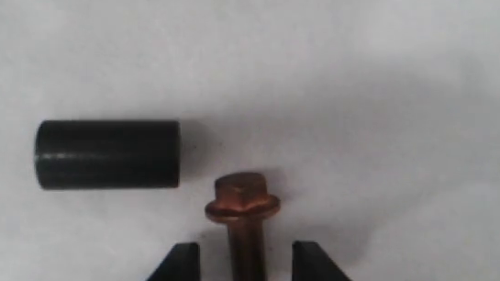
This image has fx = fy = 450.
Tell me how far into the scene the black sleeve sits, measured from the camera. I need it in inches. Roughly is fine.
5
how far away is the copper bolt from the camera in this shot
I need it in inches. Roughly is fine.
5
